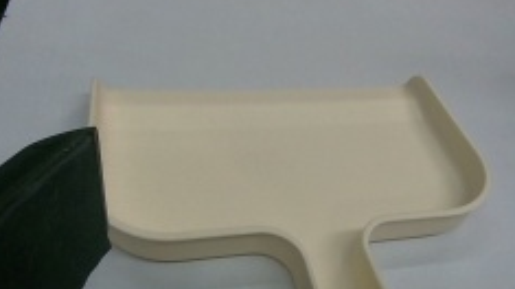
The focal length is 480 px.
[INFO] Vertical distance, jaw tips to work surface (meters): 0.082
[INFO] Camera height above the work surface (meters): 0.162
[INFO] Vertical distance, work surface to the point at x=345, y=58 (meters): 0.000
